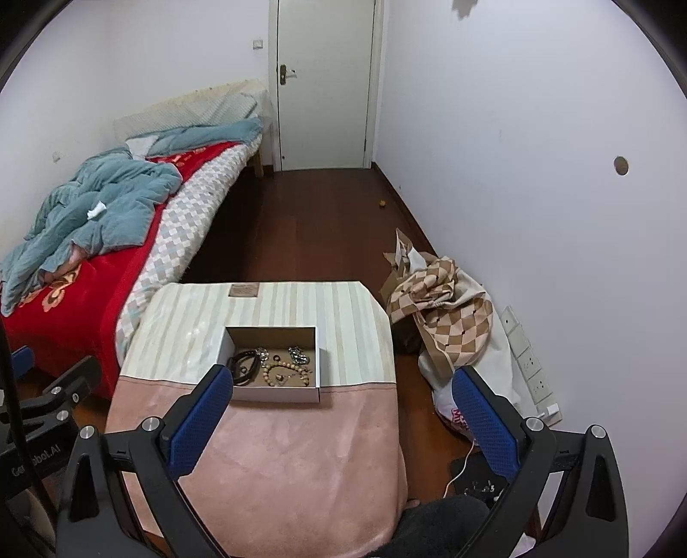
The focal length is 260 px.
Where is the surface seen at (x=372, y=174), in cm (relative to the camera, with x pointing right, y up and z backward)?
(28.0, 108.1, -226.8)

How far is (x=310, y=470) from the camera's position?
1.153 feet

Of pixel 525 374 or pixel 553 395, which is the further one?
pixel 525 374

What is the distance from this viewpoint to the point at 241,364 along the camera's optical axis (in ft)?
1.563

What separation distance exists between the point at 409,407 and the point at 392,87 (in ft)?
6.734

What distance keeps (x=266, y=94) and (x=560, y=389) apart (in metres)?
2.518

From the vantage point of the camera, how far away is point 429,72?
1002mm

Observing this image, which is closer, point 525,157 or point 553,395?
point 553,395

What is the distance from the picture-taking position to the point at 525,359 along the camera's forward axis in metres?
0.688

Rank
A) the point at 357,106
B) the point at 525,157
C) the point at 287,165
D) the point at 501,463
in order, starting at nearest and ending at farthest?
the point at 501,463, the point at 525,157, the point at 357,106, the point at 287,165

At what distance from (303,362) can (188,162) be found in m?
1.402

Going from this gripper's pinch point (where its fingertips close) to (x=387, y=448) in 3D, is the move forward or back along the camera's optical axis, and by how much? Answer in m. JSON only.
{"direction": "forward", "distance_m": 0.253}

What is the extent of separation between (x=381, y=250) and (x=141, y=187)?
125.5 cm

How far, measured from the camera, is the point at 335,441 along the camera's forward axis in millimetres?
389

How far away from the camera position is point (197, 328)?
1.725 feet

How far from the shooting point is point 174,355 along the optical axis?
0.473 m

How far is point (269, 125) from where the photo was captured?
1.870 meters

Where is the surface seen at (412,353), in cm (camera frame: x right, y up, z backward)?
(28.0, -24.4, -100.4)

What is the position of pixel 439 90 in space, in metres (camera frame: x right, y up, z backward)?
(0.483, 0.999, -0.969)

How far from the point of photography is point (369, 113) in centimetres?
195.4

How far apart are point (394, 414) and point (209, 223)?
89.9 centimetres

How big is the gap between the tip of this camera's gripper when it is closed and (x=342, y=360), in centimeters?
38.3

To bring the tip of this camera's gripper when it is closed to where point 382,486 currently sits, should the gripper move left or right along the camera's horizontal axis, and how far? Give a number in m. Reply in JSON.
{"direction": "right", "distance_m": 0.063}

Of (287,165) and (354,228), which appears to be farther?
(287,165)

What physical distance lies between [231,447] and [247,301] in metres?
0.334

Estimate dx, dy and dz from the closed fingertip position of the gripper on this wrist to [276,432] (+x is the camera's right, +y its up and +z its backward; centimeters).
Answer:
(-11.2, -20.0, -26.4)

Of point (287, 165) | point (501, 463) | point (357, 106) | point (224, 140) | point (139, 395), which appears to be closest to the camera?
point (501, 463)
